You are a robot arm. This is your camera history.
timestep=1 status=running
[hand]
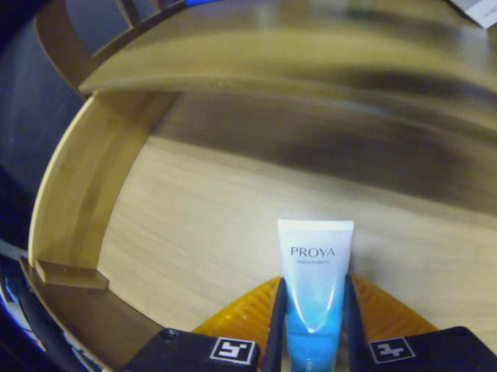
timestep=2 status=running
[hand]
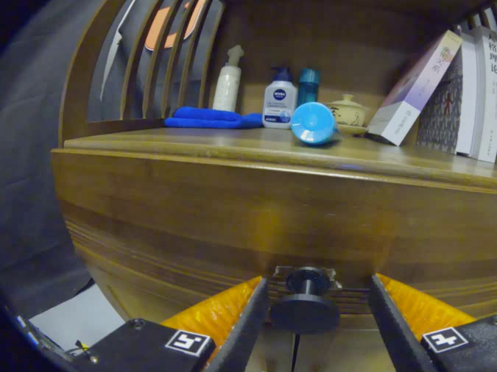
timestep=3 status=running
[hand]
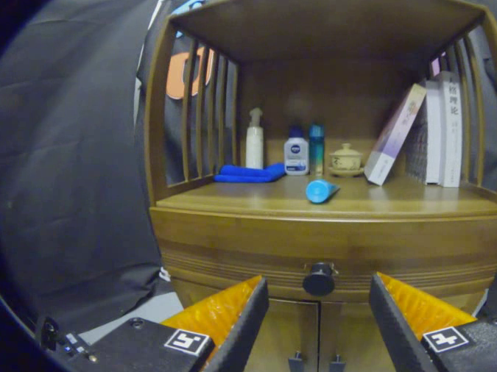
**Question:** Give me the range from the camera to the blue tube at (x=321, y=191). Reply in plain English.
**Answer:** In this image, the depth of the blue tube at (x=321, y=191) is roughly 325mm.

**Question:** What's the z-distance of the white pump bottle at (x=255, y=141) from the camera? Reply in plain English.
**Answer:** From where the picture was taken, the white pump bottle at (x=255, y=141) is about 696mm away.

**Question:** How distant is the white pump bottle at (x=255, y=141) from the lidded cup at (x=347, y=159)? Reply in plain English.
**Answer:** The lidded cup at (x=347, y=159) and the white pump bottle at (x=255, y=141) sit about 275mm from each other.

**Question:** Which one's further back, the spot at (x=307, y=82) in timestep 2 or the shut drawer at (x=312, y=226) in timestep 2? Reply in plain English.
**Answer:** Of the two, the spot at (x=307, y=82) in timestep 2 and the shut drawer at (x=312, y=226) in timestep 2, the farther is the spot at (x=307, y=82) in timestep 2.

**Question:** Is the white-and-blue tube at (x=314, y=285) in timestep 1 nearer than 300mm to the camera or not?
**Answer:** yep

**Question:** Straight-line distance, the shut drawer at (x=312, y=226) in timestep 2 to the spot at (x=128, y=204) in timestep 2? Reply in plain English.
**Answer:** The estimated distance from the spot at (x=128, y=204) in timestep 2 to the shut drawer at (x=312, y=226) in timestep 2 is 136mm.

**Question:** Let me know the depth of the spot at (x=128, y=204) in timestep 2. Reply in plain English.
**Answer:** Relative to the camera, the spot at (x=128, y=204) in timestep 2 sits at a depth of 164mm.

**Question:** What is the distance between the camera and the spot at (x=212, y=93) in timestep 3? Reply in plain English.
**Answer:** The range from the camera to the spot at (x=212, y=93) in timestep 3 is 552mm.

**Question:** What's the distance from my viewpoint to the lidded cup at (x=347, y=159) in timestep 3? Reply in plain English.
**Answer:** The estimated depth of the lidded cup at (x=347, y=159) in timestep 3 from the camera is 590mm.

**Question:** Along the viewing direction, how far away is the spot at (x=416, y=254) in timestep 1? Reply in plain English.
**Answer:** The distance from the camera to the spot at (x=416, y=254) in timestep 1 comes out to 144mm.

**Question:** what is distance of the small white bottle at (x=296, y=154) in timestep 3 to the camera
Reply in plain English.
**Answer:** The distance from the camera to the small white bottle at (x=296, y=154) in timestep 3 comes out to 659mm.

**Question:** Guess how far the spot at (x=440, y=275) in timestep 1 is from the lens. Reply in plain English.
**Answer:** The distance between the lens and the spot at (x=440, y=275) in timestep 1 is 130mm.

